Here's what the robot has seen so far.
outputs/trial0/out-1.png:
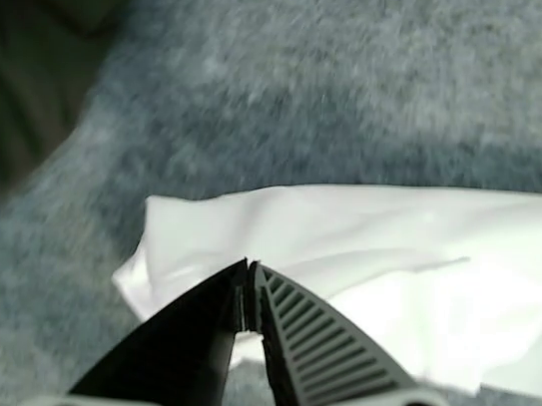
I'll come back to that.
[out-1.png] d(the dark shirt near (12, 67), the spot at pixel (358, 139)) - 112 millimeters
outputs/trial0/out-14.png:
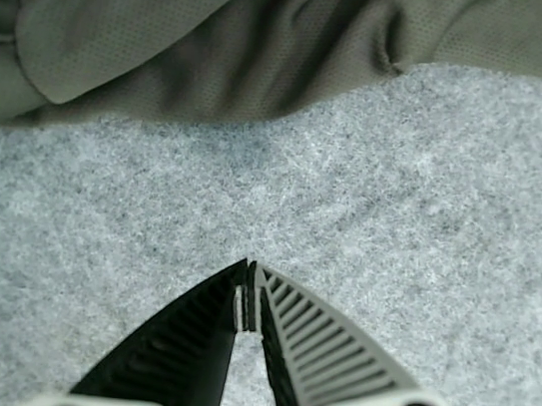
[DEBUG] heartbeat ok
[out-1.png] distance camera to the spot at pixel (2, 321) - 206 millimeters
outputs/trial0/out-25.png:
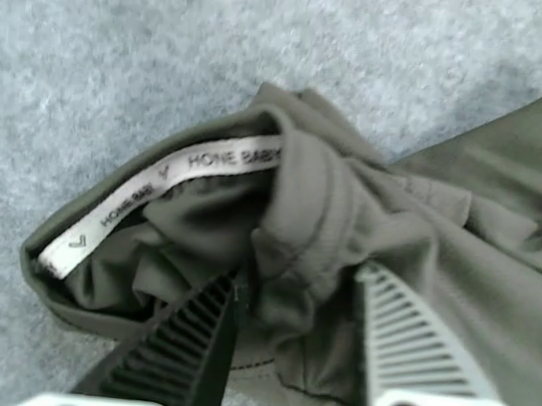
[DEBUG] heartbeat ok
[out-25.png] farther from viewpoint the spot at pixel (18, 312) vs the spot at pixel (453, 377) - The spot at pixel (18, 312)
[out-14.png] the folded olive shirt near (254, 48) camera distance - 128 millimeters
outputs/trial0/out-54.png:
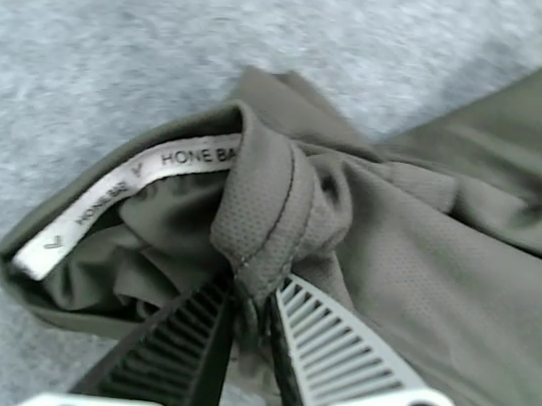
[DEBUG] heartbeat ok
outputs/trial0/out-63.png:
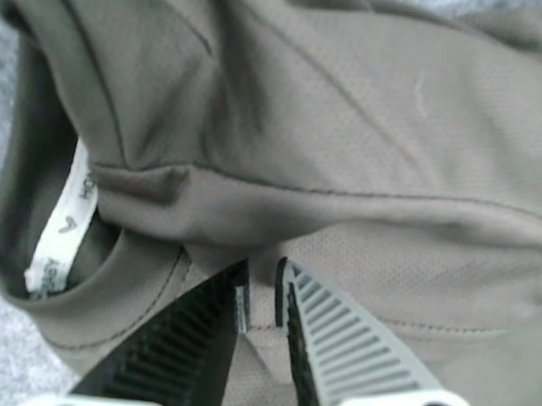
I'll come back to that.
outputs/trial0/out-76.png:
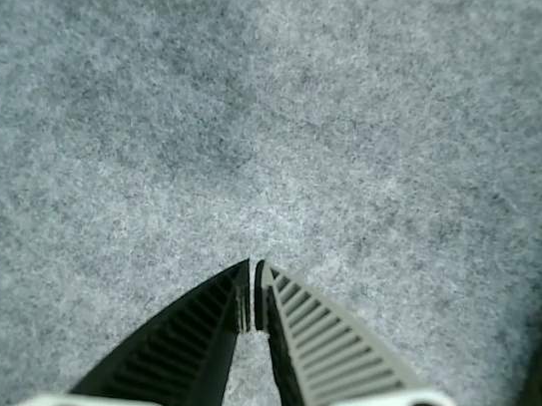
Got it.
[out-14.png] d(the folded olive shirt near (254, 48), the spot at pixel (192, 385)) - 90 millimeters
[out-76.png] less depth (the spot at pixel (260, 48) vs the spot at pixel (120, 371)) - The spot at pixel (120, 371)
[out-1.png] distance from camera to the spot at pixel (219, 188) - 166 millimeters
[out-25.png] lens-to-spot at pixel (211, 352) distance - 95 millimeters
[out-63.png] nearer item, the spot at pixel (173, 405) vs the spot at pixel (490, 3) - The spot at pixel (173, 405)
